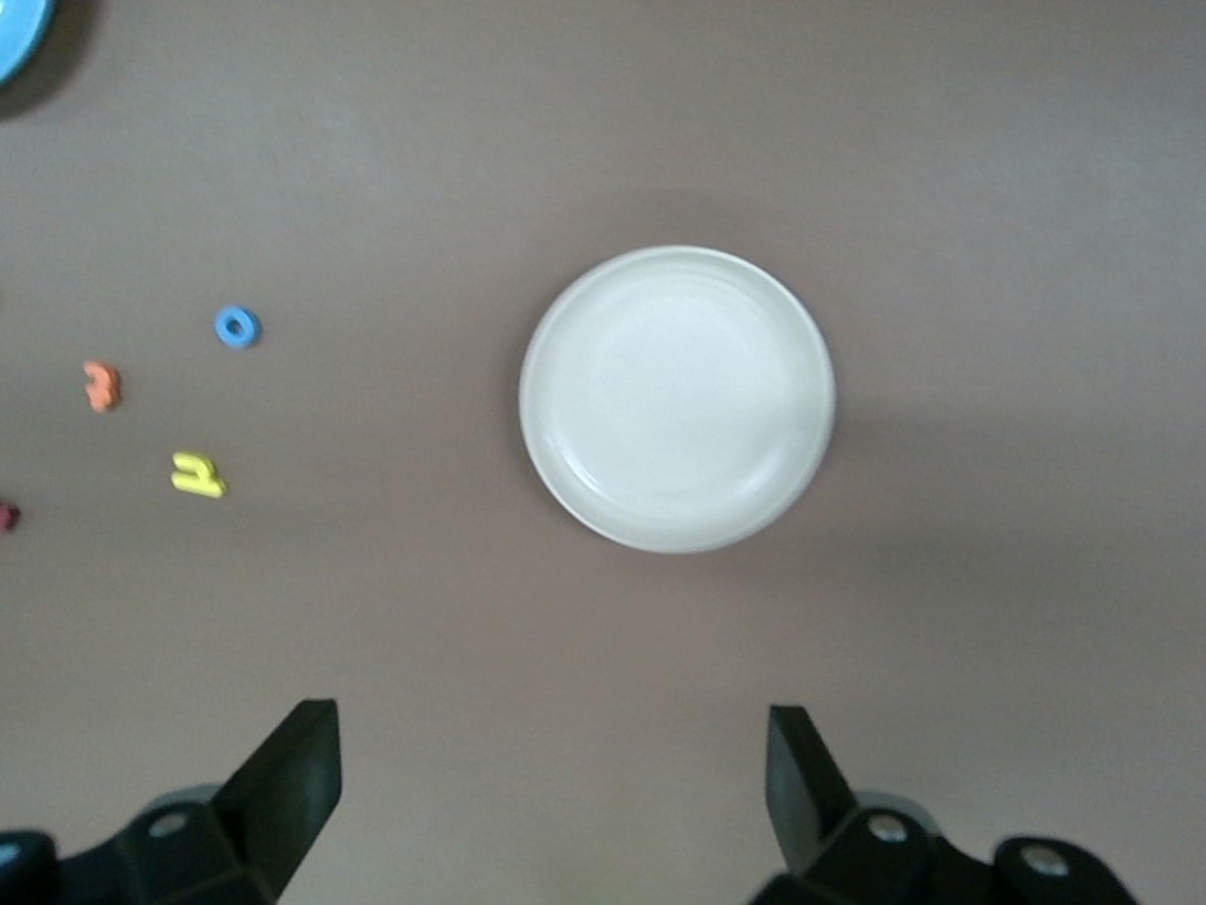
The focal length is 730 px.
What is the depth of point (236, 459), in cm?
50.7
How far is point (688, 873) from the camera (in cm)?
59.0
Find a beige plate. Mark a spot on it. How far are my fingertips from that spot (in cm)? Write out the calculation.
Where the fingertips would meet: pixel (559, 721), depth ≈ 16.4 cm
Beige plate: pixel (675, 400), depth ≈ 48.6 cm
Forward = object depth - fingertip depth = 48.6 - 16.4 = 32.2 cm
Right of the fingertips ≈ 5.6 cm
Down from the fingertips ≈ -9.6 cm
Distance = √(forward² + right² + down²) = √(32.2² + 5.6² + (-9.6)²) = 34.1 cm
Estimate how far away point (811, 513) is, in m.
0.51
